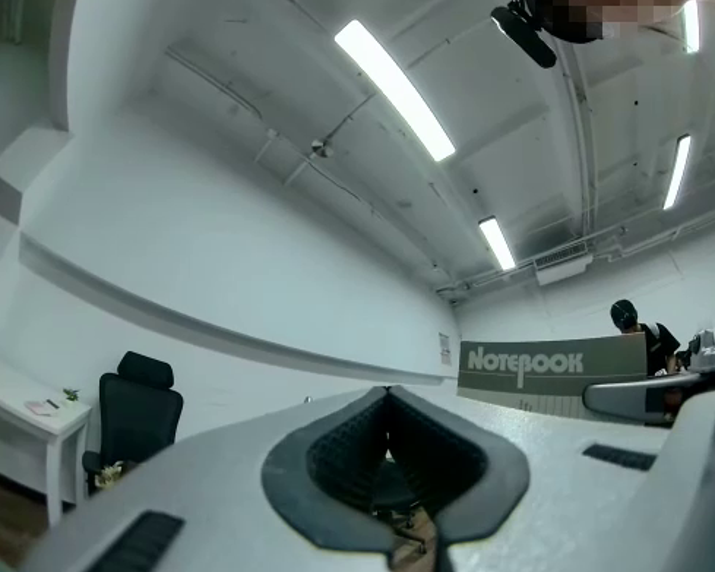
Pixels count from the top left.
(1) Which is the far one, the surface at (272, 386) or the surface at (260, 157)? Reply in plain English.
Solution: In this photo, of the surface at (272, 386) and the surface at (260, 157), the more distant one is the surface at (260, 157).
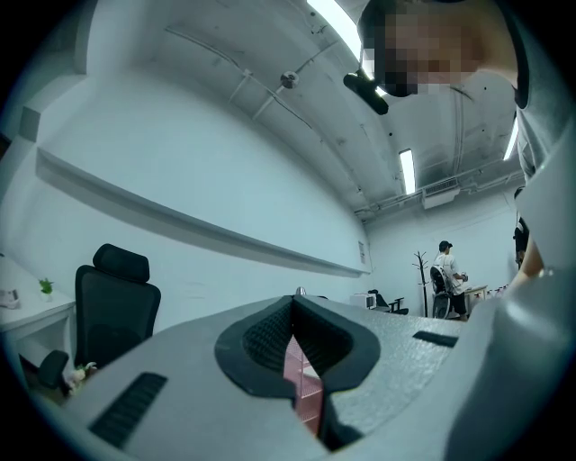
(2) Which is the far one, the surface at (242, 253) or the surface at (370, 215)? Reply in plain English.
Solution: In this photo, of the surface at (242, 253) and the surface at (370, 215), the more distant one is the surface at (370, 215).
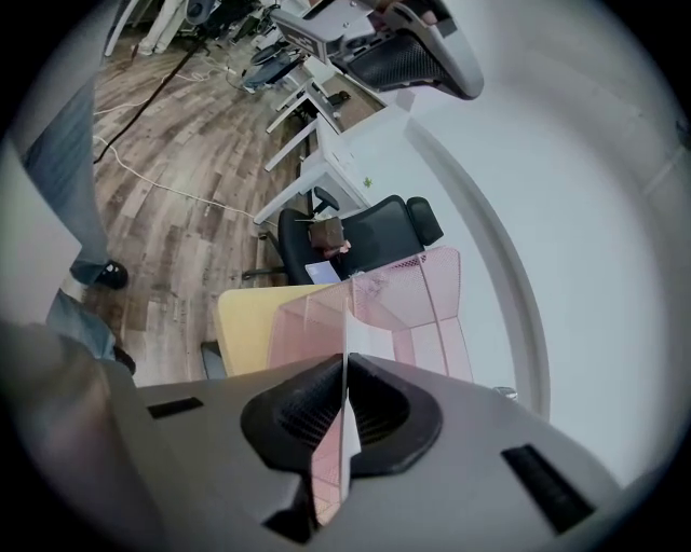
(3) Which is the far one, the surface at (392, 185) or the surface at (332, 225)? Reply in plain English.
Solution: In this photo, of the surface at (392, 185) and the surface at (332, 225), the more distant one is the surface at (392, 185).
